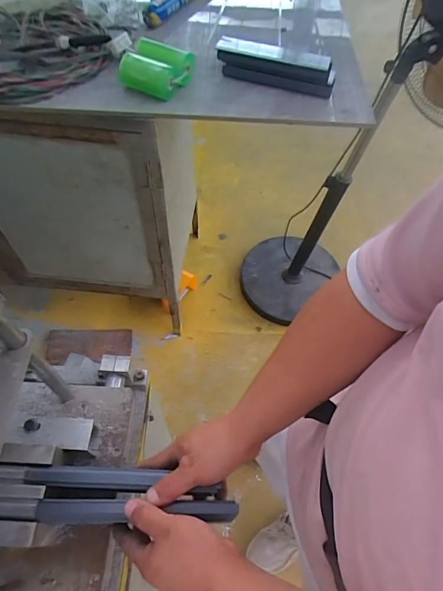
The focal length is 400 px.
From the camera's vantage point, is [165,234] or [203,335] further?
[203,335]

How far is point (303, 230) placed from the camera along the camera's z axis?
1647 millimetres

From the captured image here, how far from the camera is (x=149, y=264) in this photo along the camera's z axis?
1.143 m

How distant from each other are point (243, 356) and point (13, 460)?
1.100 metres

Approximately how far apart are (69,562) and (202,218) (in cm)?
147.6

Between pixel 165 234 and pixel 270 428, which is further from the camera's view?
pixel 165 234

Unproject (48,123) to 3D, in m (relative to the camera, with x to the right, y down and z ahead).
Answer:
(-0.325, -0.323, 0.748)

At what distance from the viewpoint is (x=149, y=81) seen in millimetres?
741

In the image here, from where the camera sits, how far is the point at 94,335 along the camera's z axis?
147.2 cm

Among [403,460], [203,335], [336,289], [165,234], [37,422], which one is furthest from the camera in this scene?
[203,335]

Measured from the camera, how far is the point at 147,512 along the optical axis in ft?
1.365

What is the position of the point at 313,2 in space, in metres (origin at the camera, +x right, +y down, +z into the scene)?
(0.256, -0.817, 1.110)

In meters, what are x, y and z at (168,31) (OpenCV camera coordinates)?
(-0.122, -0.600, 0.905)

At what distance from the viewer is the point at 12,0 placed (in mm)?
884

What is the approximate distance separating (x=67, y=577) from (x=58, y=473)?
12.9 cm

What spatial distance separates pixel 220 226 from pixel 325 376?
146.4cm

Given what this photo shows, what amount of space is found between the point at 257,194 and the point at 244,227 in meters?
0.183

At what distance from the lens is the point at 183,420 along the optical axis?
1328 mm

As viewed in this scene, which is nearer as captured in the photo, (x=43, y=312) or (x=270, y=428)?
(x=270, y=428)

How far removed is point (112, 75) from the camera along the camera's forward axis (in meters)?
0.796

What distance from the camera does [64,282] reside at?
1.266 m

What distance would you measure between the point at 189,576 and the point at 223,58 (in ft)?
2.777

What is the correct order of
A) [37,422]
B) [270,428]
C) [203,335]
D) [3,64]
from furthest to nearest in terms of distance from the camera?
[203,335], [3,64], [37,422], [270,428]
